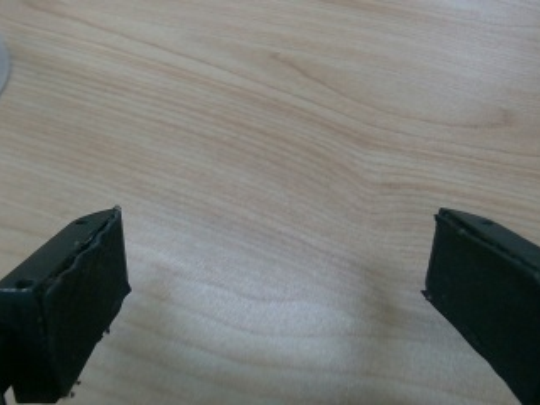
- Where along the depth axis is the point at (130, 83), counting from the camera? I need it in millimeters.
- 143 mm
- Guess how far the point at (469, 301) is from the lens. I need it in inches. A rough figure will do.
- 3 in
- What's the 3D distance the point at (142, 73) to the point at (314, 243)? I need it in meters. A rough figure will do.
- 0.10 m
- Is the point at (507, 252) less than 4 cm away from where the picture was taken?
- no
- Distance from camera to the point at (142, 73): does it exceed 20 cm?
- no
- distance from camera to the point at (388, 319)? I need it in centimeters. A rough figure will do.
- 11 cm
